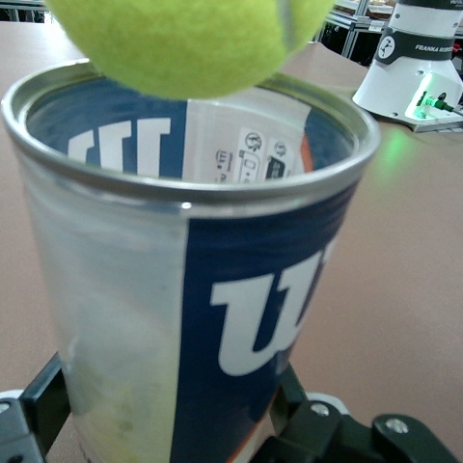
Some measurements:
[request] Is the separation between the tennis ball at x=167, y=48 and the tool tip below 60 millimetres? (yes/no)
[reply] No
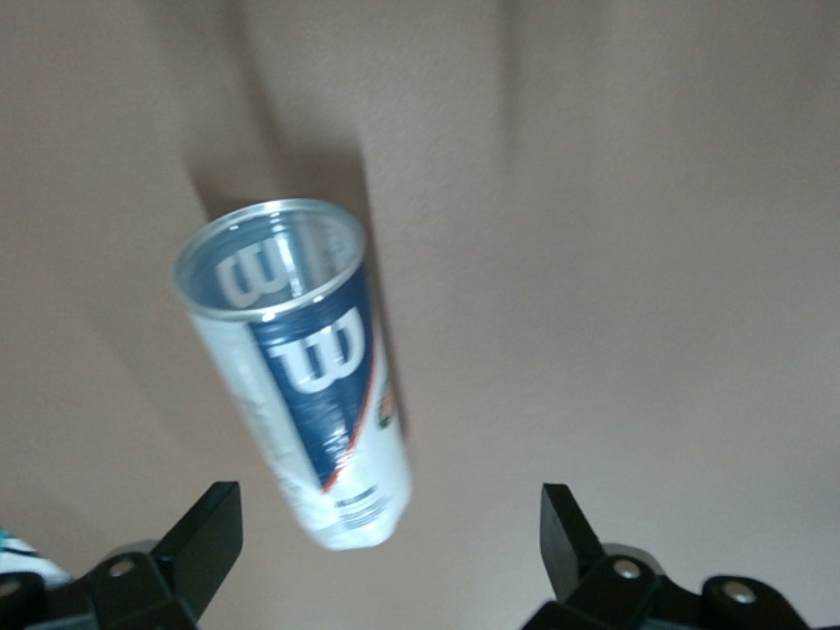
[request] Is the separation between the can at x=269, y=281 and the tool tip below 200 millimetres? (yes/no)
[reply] Yes
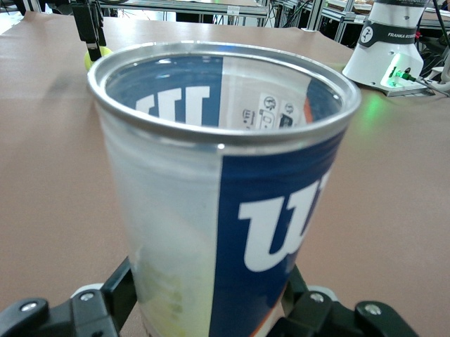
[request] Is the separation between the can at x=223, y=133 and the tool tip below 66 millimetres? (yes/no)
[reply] No
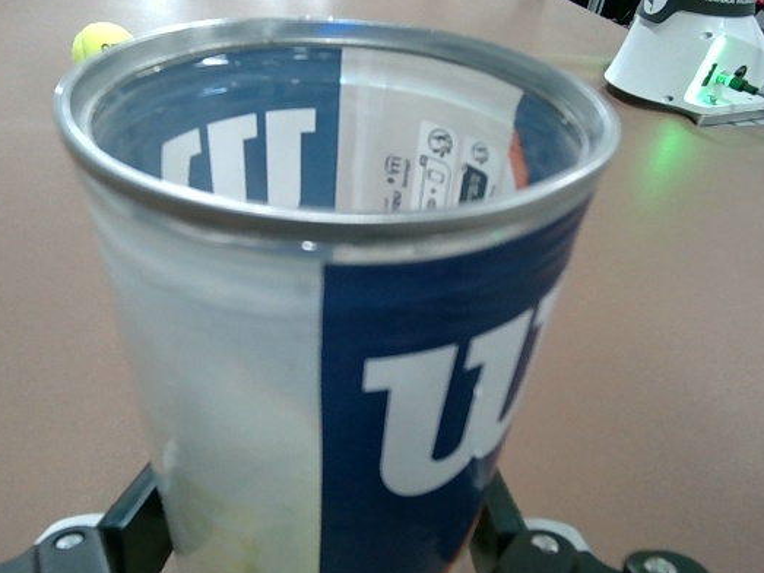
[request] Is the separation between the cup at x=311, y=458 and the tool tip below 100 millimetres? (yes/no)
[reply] Yes
